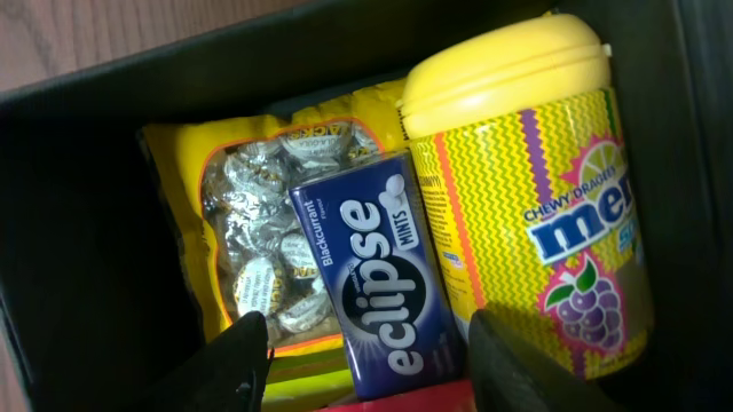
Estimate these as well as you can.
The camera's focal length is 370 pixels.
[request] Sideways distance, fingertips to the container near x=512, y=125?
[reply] Right 35mm.
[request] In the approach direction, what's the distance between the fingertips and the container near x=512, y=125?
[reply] 14mm.
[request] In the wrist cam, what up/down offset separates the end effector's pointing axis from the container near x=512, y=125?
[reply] Up 52mm.
